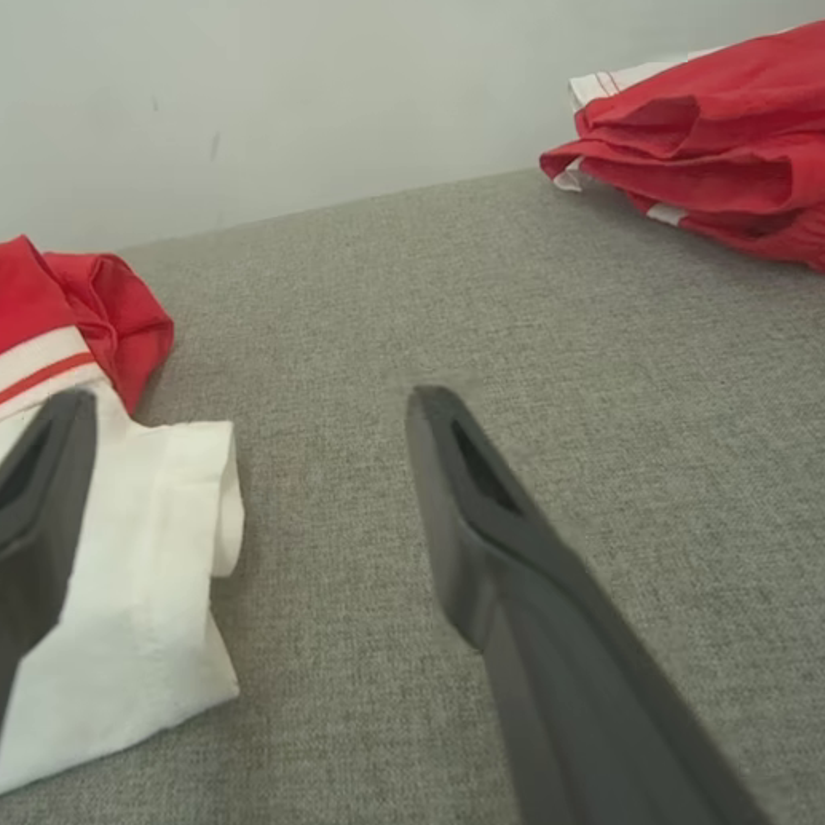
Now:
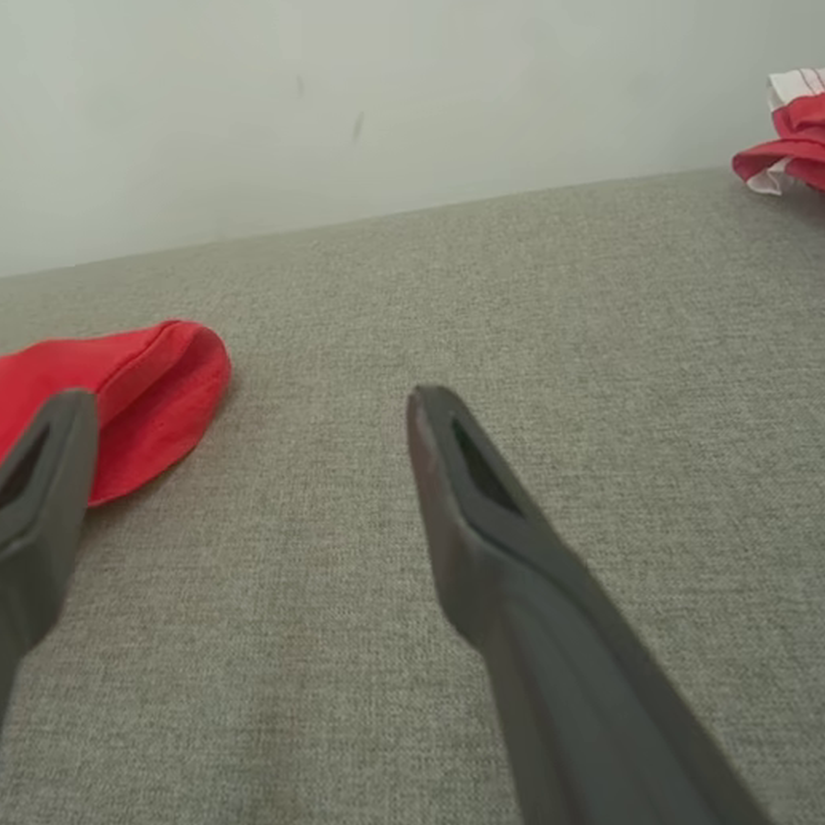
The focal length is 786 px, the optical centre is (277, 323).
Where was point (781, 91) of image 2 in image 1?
[580, 94]
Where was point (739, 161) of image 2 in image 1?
[544, 161]
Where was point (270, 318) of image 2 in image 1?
hidden
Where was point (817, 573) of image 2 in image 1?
[571, 543]
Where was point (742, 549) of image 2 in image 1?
hidden
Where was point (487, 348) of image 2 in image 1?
[302, 351]
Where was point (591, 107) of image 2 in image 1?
[433, 114]
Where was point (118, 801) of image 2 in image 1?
out of view
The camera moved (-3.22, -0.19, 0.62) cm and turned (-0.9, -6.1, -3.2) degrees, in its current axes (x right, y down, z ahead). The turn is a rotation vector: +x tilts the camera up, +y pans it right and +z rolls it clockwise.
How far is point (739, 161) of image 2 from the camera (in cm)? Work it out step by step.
Match in image 1: (544, 161)
Lens distortion: small
Corrected for the turn = (544, 161) rotated by (0.9, 6.1, 3.2) degrees = (652, 159)
Disparity in x = 652 - 739 = -87 px
Pixels from centre = 652 - 277 = 375 px
Depth = (focal length * move right - pixels from centre * move ahead) / disparity = (786 * (-3.22) - 375 * 0.62) / (-87) = (-2530.92 - 232.5) / (-87) = -2763.42 / (-87) = 31.8 cm
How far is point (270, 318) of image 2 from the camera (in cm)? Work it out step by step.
Match in image 1: hidden, so can't triangulate
Estimated depth: about 30.4 cm
